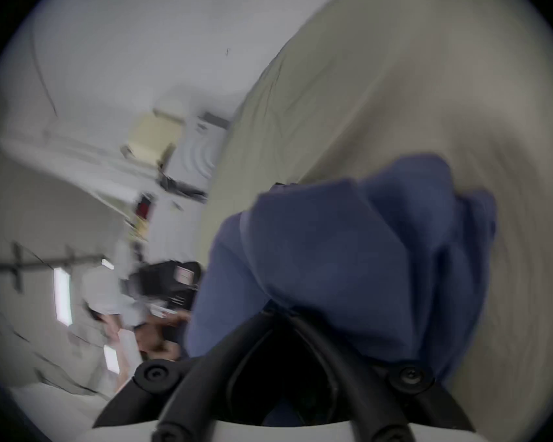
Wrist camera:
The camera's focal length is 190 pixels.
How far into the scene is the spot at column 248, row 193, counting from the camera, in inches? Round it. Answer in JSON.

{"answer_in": 13}

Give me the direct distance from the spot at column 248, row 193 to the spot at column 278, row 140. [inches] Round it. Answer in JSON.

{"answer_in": 5}

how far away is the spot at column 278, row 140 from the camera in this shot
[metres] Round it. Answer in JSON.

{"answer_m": 0.23}

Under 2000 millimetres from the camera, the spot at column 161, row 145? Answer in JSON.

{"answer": true}

